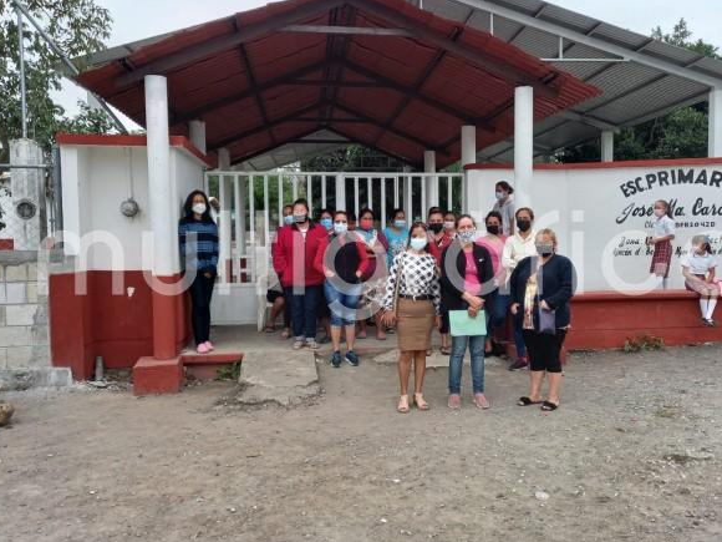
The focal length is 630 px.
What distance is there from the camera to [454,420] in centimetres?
526

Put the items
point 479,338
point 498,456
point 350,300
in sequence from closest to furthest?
1. point 498,456
2. point 479,338
3. point 350,300

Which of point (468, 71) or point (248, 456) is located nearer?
point (248, 456)

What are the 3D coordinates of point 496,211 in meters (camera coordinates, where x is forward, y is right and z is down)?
(6.76, 1.46, -0.65)

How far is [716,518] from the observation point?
3459 mm

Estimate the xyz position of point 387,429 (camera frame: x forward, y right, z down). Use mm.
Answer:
(5081, 217, 1268)

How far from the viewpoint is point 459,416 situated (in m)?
5.35

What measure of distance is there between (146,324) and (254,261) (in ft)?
5.56

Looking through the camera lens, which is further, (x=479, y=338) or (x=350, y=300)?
(x=350, y=300)

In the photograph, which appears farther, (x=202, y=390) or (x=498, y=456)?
(x=202, y=390)

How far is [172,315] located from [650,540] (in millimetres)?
4816

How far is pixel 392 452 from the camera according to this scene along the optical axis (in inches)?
180

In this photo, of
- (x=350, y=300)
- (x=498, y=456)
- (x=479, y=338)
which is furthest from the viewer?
(x=350, y=300)

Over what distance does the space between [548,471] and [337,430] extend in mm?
1708

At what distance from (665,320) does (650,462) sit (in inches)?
146

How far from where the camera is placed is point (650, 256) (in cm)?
786

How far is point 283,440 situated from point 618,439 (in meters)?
2.56

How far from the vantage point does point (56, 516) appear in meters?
3.81

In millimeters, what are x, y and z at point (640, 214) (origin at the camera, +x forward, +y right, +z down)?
(7870, 3552, -712)

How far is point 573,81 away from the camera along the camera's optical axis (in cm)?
671

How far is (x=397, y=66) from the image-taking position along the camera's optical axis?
7972mm

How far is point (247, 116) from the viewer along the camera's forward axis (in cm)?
988

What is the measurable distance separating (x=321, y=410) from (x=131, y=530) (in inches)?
88.9
